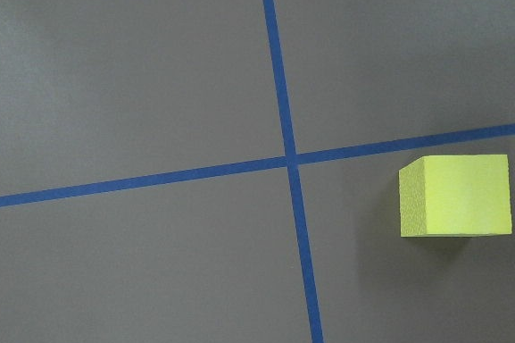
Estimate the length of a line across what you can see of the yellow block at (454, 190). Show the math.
Actual span ≈ 6.1 cm
Opposite edges: (454, 154), (456, 236)
Apparent span = √((456 − 454)² + (236 − 154)²) = 82 px
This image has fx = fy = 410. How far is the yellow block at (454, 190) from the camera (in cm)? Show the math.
Distance = focal length × actual span / apparent span = 410 × 6.1 / 82 = 30.5 cm
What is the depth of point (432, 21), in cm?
38.3
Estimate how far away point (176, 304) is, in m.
0.384
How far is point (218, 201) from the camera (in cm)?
38.7
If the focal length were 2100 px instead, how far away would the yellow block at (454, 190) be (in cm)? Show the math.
Distance = focal length × actual span / apparent span = 2100 × 6.1 / 82 = 156.2 cm
